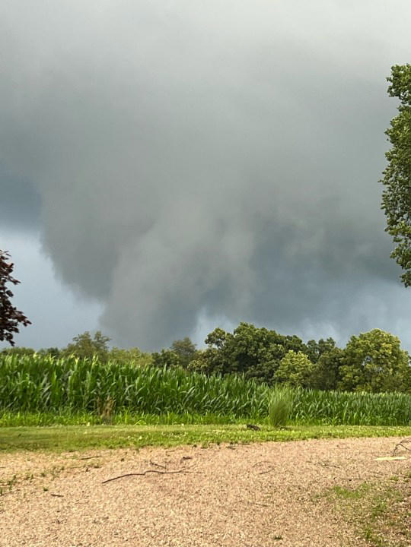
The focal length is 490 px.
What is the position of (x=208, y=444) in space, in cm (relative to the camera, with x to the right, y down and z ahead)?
(4, 278, 800)

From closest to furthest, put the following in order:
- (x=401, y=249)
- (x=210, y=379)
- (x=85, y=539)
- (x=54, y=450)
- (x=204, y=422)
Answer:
(x=85, y=539) → (x=54, y=450) → (x=204, y=422) → (x=210, y=379) → (x=401, y=249)

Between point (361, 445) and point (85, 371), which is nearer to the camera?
point (361, 445)

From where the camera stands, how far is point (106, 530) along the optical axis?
184 inches

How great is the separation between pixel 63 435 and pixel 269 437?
3736 millimetres

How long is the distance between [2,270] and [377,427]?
12.2 m

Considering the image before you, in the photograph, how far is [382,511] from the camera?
5.32 meters

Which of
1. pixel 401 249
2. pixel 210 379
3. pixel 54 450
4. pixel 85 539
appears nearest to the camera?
pixel 85 539

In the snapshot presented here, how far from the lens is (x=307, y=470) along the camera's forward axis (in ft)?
21.3

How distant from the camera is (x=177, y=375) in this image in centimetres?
1538

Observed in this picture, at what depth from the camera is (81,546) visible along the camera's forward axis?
440 centimetres

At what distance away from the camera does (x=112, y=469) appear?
648 centimetres

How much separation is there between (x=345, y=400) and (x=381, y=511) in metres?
13.9

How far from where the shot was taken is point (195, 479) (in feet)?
19.7

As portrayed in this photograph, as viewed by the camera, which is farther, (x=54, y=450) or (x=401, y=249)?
(x=401, y=249)

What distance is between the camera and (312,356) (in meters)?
55.4

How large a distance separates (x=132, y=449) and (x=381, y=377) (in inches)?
1422

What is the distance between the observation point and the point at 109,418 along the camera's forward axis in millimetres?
11891

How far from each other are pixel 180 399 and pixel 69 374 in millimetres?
3298

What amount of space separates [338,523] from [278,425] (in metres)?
7.18

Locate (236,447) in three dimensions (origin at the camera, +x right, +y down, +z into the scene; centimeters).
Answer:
(49, 278, 783)

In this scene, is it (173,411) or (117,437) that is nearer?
(117,437)

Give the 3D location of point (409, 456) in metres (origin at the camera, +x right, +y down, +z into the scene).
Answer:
(3.27, 2.94, 7.89)
